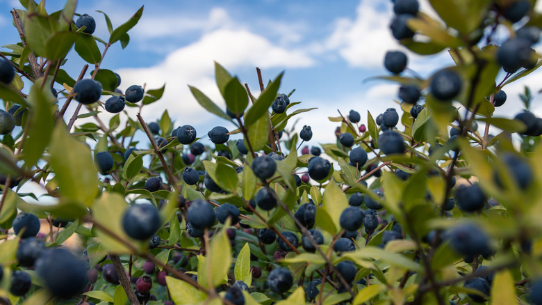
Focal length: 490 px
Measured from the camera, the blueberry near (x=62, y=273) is 3.9in away.
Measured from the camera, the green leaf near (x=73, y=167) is 4.0in away.
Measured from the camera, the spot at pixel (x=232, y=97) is 5.0in away.
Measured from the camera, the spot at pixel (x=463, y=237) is 3.7in away.
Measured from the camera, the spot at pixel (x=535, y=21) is 4.3in away.
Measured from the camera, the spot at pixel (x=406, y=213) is 4.4in away.
